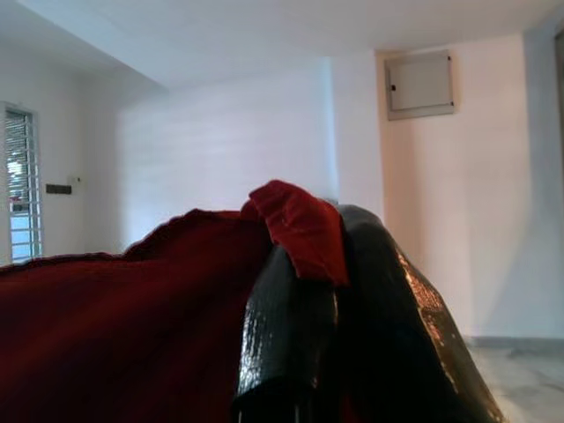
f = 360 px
Find the distance between pixel (360, 253) and the camera. Roughly is fine. Reply in plain English.
=> Pixel (360, 253) lies at roughly 0.07 meters from the camera.
Which object, pixel (359, 253) or pixel (204, 218), has more distance to the camera? Reply in plain English.
=> Measured from the camera, the farther of pixel (359, 253) and pixel (204, 218) is pixel (204, 218).
am i right that pixel (373, 220) is further from camera than pixel (39, 264)
=> nope
